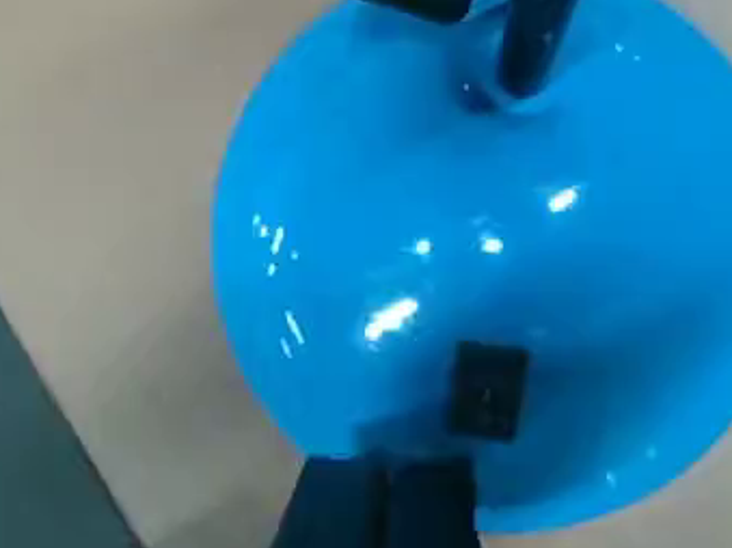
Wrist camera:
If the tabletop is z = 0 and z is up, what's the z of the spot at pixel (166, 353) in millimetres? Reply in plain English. It's 0 millimeters up.
